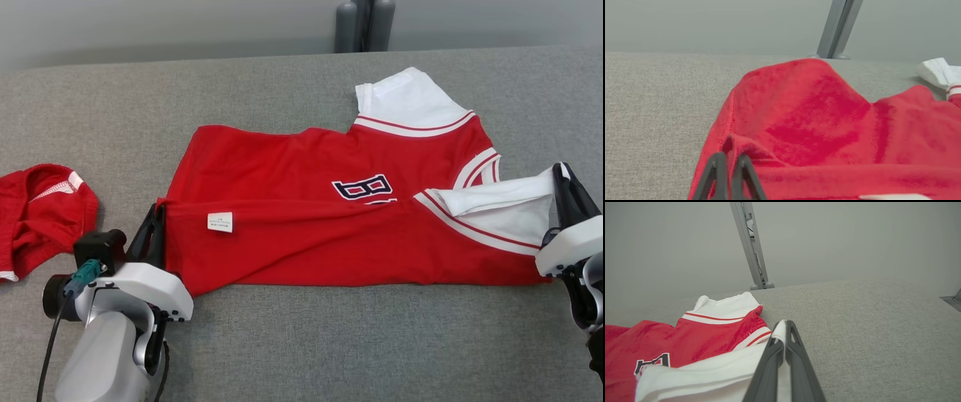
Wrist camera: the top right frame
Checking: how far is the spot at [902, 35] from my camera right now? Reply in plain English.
The depth is 67.3 centimeters.
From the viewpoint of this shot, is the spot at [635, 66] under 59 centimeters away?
yes
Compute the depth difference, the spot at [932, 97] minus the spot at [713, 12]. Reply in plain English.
Just about -26.1 centimeters.
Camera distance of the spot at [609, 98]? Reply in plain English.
Its depth is about 21.8 centimeters.
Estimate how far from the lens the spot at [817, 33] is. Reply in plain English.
Close to 61.0 centimeters.
